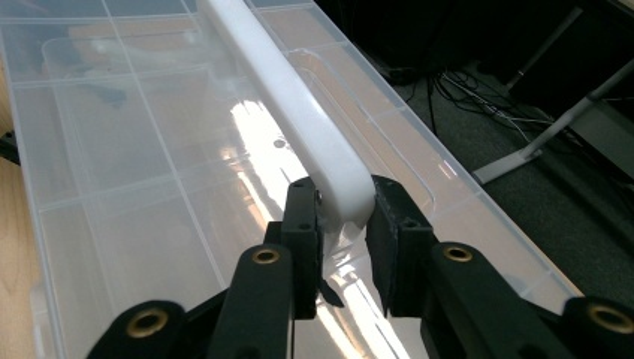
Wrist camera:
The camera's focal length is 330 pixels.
Relative to the camera, pixel 588,264 sits at a depth of 127.5 cm.
The estimated depth of pixel 401,272 from the camera is 7.7 cm.
The distance between the lens and pixel 411,338 is 28.4 cm.
